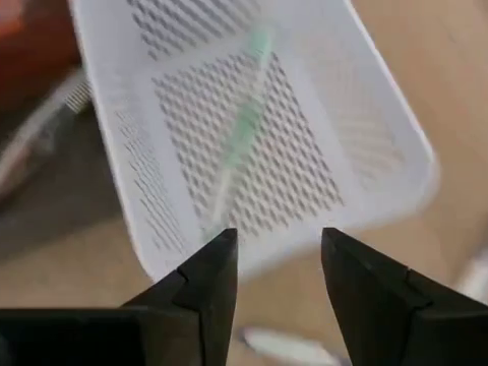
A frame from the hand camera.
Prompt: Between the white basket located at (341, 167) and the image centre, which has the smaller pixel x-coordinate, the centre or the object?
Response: the centre

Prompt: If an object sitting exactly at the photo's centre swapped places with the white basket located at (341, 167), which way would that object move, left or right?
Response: right

